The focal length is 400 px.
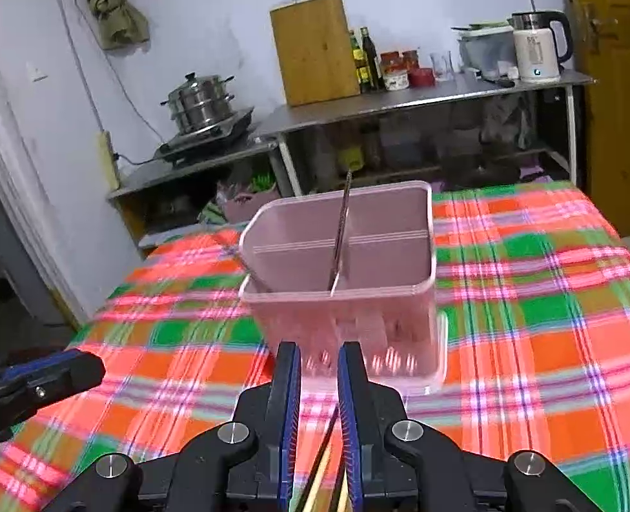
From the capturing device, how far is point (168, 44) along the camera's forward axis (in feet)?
5.035

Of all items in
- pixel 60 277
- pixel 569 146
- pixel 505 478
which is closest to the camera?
pixel 505 478

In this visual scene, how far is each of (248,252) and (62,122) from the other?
1329mm

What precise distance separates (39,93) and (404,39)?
1420mm

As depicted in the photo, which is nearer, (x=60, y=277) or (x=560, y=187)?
(x=560, y=187)

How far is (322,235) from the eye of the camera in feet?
1.148

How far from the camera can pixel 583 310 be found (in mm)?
302

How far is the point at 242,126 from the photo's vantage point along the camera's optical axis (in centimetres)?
144.6

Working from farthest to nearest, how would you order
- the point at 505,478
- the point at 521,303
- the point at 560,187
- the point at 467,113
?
1. the point at 467,113
2. the point at 560,187
3. the point at 521,303
4. the point at 505,478

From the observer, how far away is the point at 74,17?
1200 millimetres

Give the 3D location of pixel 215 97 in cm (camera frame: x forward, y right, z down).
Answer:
(137.6, -37.4, -59.5)

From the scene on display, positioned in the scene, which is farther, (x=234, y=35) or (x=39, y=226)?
(x=234, y=35)

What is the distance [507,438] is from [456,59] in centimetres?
157.3

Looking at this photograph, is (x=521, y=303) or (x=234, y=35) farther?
(x=234, y=35)

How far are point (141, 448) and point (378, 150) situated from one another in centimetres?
145.3

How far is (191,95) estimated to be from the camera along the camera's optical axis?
52.93 inches

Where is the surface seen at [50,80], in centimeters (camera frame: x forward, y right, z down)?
(112.2, -97.5, -64.7)

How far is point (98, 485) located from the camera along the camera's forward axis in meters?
0.058

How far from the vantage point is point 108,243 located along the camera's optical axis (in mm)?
1423

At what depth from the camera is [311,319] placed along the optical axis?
288 millimetres

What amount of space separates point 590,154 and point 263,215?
141.3 centimetres

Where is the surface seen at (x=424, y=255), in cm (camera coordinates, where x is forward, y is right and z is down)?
(28.3, 8.0, 0.0)

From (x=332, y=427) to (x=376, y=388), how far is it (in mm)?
226
